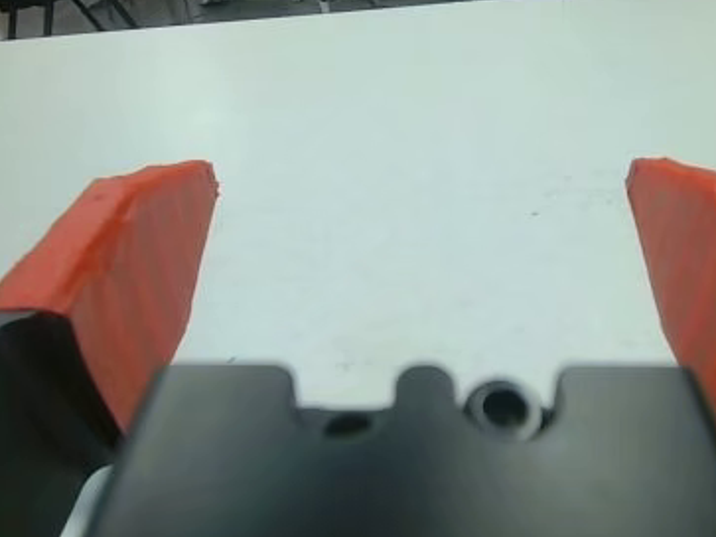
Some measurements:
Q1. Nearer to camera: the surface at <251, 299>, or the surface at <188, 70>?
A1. The surface at <251, 299>.

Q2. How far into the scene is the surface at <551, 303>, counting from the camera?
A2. 23.1 centimetres.

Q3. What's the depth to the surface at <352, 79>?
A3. 45.1 centimetres.

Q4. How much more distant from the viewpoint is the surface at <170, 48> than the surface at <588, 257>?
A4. 32.1 centimetres.

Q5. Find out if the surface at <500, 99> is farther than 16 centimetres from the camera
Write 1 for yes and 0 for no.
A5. 1

